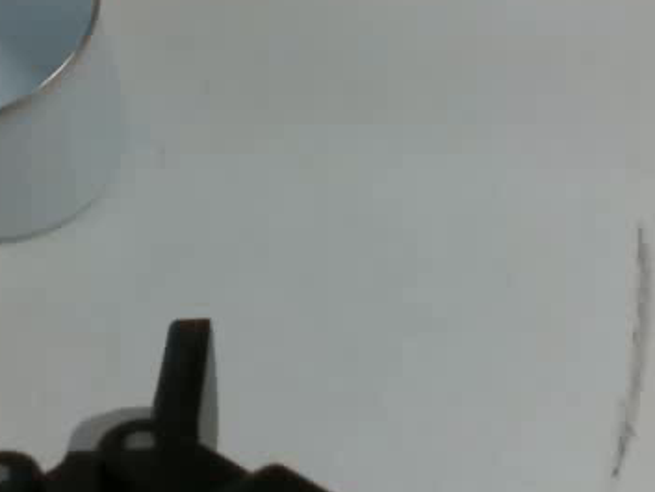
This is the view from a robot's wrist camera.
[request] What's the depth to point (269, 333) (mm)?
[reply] 436 mm.
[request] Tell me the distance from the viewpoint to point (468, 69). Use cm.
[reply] 48.8 cm.
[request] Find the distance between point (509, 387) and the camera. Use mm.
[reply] 430 mm.
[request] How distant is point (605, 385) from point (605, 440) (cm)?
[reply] 2.1 cm.
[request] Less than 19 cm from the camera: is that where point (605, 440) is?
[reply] No.
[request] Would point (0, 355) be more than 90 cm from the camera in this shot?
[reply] No.
